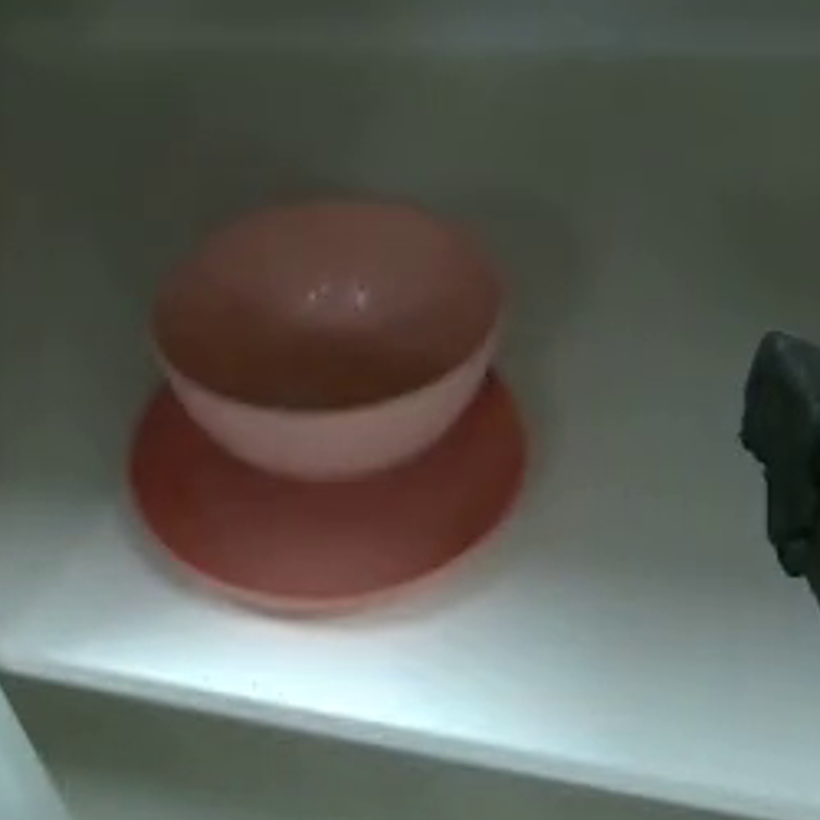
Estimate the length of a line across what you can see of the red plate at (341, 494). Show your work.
True size ≈ 15.2 cm
Edges: (137, 503), (520, 487)
Size in the image = sqrt((520 - 137)^2 + (503 - 487)^2) = 383 px
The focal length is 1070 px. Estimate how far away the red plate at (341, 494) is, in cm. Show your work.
Distance from the camera = focal length * true size / size in the image = 1070 * 15.2 / 383 = 42.5 cm
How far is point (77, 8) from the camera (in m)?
0.69
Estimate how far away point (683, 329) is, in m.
0.46
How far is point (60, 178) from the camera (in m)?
0.62
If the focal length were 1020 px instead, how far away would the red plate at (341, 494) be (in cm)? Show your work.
Distance from the camera = focal length * true size / size in the image = 1020 * 15.2 / 383 = 40.5 cm
